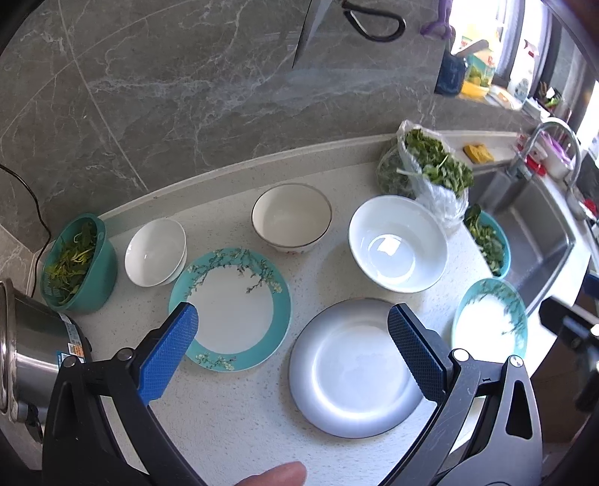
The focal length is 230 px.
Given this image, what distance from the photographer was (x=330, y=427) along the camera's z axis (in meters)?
0.203

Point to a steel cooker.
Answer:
(30, 348)

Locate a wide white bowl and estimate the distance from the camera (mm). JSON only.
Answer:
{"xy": [398, 243], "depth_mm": 325}

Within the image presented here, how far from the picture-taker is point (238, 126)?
0.280m

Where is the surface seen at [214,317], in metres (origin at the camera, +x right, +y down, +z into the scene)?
(-0.107, 0.099, 0.288)

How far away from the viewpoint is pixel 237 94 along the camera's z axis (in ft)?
0.774

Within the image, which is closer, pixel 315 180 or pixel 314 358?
pixel 314 358

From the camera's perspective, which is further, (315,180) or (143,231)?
(315,180)

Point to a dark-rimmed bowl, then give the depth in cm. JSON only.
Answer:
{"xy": [291, 217], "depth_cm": 35.1}

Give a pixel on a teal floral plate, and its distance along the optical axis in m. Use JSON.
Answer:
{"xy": [232, 308], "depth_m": 0.294}

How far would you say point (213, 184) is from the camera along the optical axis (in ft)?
1.137

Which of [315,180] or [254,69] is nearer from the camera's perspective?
[254,69]

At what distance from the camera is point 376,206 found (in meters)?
0.304

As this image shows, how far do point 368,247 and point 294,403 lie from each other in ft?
0.772

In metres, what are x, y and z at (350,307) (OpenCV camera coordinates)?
(0.073, 0.081, 0.283)

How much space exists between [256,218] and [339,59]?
0.251 meters

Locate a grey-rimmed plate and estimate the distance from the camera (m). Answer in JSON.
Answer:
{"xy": [356, 368], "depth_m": 0.248}

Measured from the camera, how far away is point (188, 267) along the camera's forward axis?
31.3cm

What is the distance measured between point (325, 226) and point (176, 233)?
0.221 metres

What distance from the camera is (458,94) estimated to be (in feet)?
1.025

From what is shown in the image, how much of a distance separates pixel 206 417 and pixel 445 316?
1.173 feet

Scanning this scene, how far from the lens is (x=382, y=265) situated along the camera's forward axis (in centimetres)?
31.3

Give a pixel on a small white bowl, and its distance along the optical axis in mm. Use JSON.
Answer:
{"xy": [155, 252], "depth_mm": 334}
